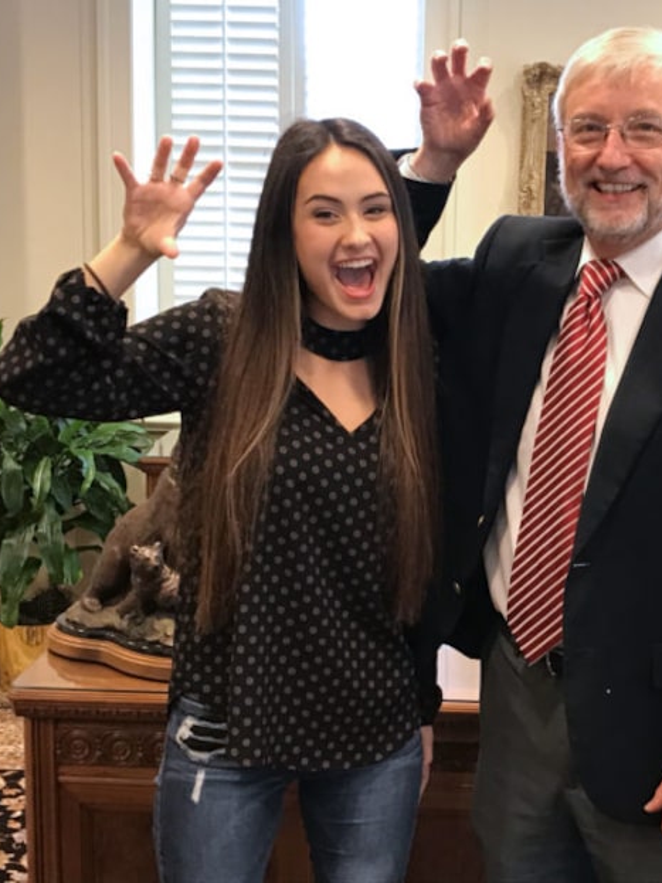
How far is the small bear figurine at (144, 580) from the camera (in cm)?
186.1
